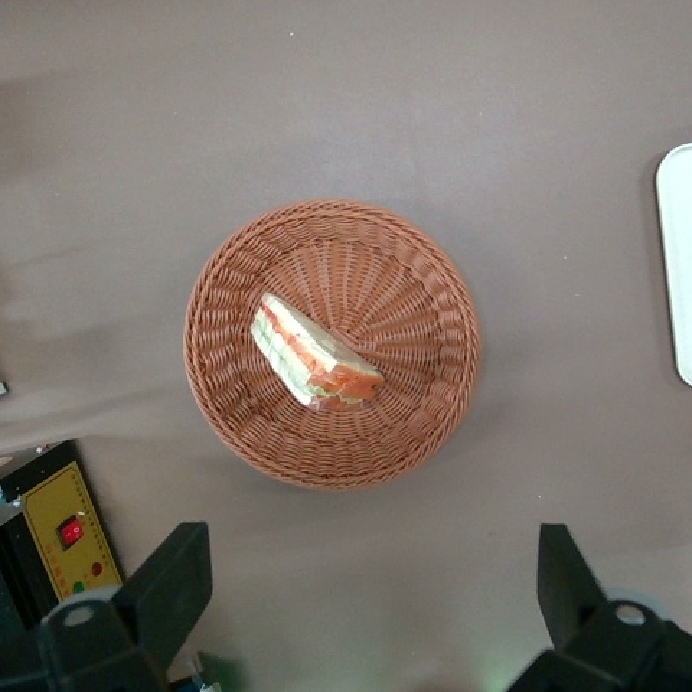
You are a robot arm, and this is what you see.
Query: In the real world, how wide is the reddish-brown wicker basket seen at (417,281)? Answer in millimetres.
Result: 293 millimetres.
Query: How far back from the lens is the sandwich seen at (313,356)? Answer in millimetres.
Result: 497 millimetres.
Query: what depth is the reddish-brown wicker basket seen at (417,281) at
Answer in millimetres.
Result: 584 millimetres.
